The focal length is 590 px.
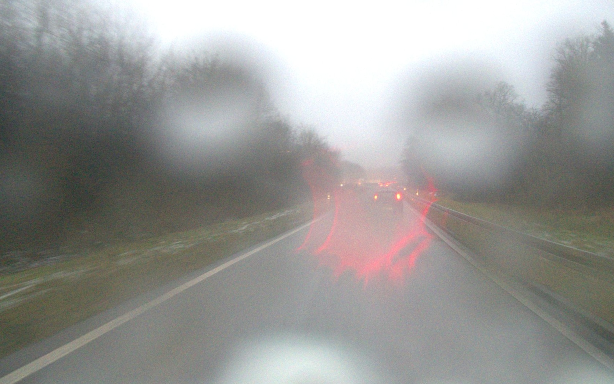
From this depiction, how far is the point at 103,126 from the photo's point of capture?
2341 centimetres

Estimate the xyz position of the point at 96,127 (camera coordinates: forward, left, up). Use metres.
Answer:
(22.08, 7.78, 2.28)

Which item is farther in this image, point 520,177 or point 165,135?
point 520,177

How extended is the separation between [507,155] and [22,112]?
4632 centimetres

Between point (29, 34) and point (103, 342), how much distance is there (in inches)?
503

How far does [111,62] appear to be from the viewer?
843 inches

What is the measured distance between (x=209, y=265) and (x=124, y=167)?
13236mm

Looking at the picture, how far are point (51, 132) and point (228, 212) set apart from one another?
18611mm

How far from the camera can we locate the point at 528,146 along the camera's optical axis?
5449 cm

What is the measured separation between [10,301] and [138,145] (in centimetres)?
1853

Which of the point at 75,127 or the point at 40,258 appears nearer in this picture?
the point at 40,258

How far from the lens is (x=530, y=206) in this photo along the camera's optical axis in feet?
152

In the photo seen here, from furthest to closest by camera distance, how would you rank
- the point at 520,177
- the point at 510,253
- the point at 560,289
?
the point at 520,177
the point at 510,253
the point at 560,289

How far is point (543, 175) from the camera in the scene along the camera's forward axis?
47022mm

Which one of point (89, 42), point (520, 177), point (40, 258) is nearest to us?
point (40, 258)

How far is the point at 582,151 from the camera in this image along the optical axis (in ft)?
88.0

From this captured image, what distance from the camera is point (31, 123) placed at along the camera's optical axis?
1837 cm

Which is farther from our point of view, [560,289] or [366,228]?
[366,228]

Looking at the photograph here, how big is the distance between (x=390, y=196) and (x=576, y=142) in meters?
9.18

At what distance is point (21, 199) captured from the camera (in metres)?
16.6

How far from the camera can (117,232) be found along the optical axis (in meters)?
21.4

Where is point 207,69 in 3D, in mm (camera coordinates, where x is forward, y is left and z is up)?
(35090, 5887, 6909)

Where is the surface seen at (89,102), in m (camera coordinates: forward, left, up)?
(23.58, 8.62, 3.40)
